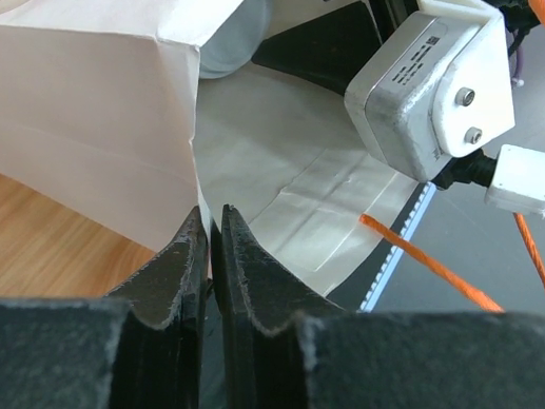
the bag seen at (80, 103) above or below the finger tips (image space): above
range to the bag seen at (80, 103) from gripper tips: 56 millimeters
